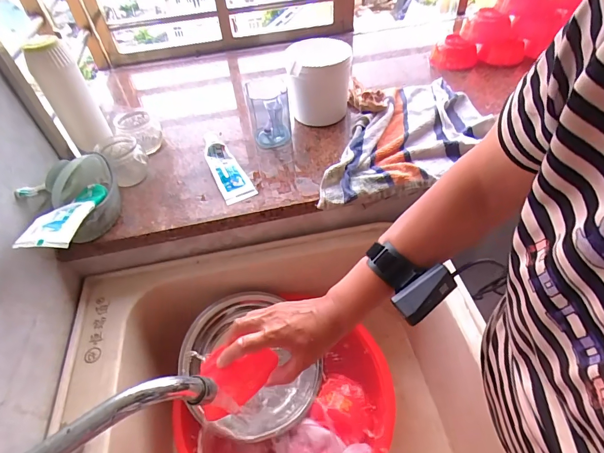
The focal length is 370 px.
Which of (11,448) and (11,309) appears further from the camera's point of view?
(11,309)

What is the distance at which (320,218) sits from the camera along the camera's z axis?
62.0 cm

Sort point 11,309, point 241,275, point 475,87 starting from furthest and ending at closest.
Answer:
1. point 475,87
2. point 241,275
3. point 11,309

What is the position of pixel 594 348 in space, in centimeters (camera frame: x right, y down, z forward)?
(17.2, 7.2, 21.5)

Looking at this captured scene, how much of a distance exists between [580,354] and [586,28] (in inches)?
8.03

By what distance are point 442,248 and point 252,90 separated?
0.865m

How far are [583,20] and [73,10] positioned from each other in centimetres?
102.8

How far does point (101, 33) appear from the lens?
894 millimetres

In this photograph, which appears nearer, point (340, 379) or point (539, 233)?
point (539, 233)

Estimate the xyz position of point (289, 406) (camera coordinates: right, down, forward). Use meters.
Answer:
(-0.019, 0.277, 0.565)

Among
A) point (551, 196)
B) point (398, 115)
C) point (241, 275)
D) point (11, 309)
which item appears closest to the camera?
point (551, 196)

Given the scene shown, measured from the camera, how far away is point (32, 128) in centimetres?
52.8

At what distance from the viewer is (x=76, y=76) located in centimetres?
56.3

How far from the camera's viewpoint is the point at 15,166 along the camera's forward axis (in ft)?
1.601

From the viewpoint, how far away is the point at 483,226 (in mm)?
389

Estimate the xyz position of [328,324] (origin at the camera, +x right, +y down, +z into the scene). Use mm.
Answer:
(30, 112, 420)

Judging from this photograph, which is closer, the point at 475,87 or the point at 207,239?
the point at 207,239

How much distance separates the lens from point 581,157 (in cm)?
21.8

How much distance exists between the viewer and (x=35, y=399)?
45.6cm

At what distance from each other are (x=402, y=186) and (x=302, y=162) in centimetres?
17.7

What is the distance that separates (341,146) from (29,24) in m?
0.607

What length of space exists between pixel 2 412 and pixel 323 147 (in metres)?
0.573

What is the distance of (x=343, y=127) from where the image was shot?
2.327 ft
